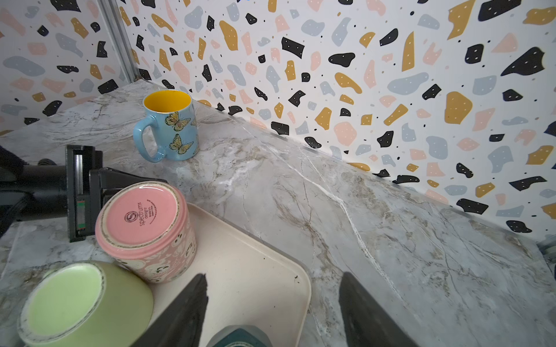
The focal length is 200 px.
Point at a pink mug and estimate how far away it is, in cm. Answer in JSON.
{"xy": [144, 228], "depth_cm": 20.6}
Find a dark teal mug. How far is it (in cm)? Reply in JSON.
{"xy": [240, 336], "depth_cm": 16.3}
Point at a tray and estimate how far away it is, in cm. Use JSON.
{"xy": [255, 270], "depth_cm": 30.1}
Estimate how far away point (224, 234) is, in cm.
33.1
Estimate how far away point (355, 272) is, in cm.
32.6
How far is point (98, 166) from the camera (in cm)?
25.0
